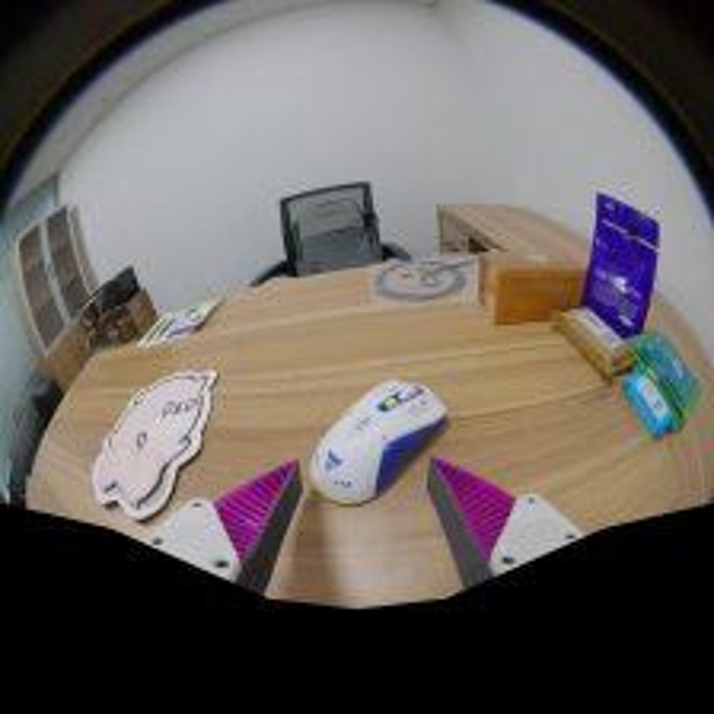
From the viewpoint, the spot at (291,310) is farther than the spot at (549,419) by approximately 10.5 in.
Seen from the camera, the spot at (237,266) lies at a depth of 67.2 in.
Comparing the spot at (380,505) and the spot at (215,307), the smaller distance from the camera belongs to the spot at (380,505).
